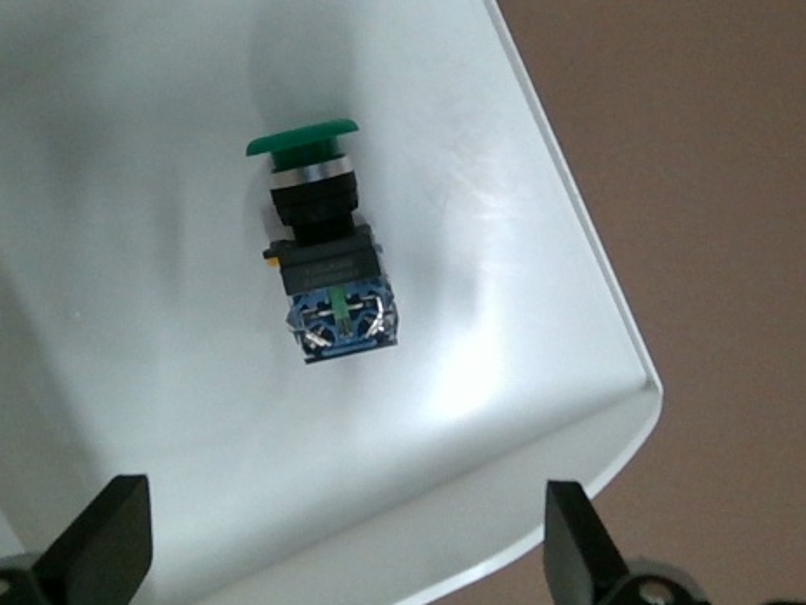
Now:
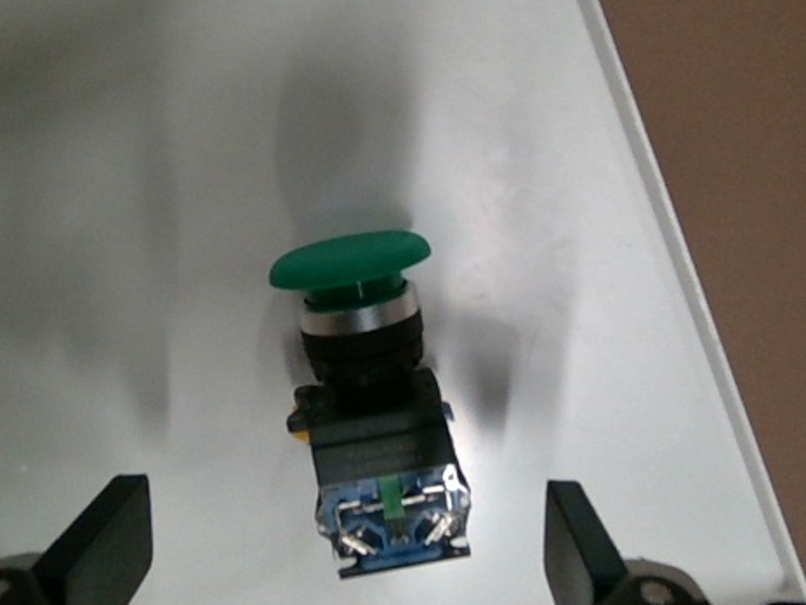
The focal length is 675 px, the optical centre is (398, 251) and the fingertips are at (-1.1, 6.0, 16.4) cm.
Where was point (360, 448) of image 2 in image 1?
[314, 266]
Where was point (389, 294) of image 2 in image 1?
[330, 157]
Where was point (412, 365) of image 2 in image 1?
[349, 210]
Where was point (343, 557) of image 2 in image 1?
[307, 349]
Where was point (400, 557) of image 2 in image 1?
[347, 346]
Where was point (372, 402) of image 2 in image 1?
[322, 235]
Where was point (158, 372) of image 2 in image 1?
[171, 234]
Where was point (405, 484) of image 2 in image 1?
[347, 292]
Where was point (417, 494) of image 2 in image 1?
[357, 302]
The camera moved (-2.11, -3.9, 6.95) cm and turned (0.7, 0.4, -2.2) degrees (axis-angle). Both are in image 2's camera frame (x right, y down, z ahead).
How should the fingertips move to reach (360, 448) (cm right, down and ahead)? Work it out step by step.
Same point in image 1: (314, 266)
Lens distortion: small
With the camera's turn undone = (314, 266) rotated by (-0.7, -0.4, 2.2) degrees = (309, 271)
Parallax in y = 271 - 448 = -177 px
Pixels from centre = 271 - 251 = 20 px
Depth = (focal length · move down - pixels from centre · move ahead) / parallax = (675 · (-3.9) - 20 · 6.95) / (-177) = (-2632.5 - 139) / (-177) = -2771.5 / (-177) = 15.7 cm
Right of the camera = (x - centre x) · depth / focal length = (360 - 398) · 15.7 / 675 = -0.9 cm
Down from the camera = (y - centre y) · depth / focal length = (448 - 251) · 15.7 / 675 = 4.6 cm
Offset = (right, down, depth) - fingertips = (-0.9, 4.6, 15.7) - (-1.1, 6.0, 16.4) = (0.2, -1.4, -0.7) cm
Between the fingers? maybe
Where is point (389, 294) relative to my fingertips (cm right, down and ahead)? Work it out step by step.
Same point in image 1: (330, 157)
Lens distortion: small
With the camera's turn undone = (330, 157) rotated by (-0.7, -0.4, 2.2) degrees = (329, 163)
Parallax in y = 163 - 294 = -131 px
Pixels from centre = 163 - 251 = -88 px
Depth = (focal length · move down - pixels from centre · move ahead) / parallax = (675 · (-3.9) - (-88) · 6.95) / (-131) = (-2632.5 - (-611.6)) / (-131) = -2020.9 / (-131) = 15.4 cm
Right of the camera = (x - centre x) · depth / focal length = (389 - 398) · 15.4 / 675 = -0.2 cm
Down from the camera = (y - centre y) · depth / focal length = (294 - 251) · 15.4 / 675 = 1.0 cm
Offset = (right, down, depth) - fingertips = (-0.2, 1.0, 15.4) - (-1.1, 6.0, 16.4) = (0.9, -5.0, -1.0) cm
Between the fingers? no
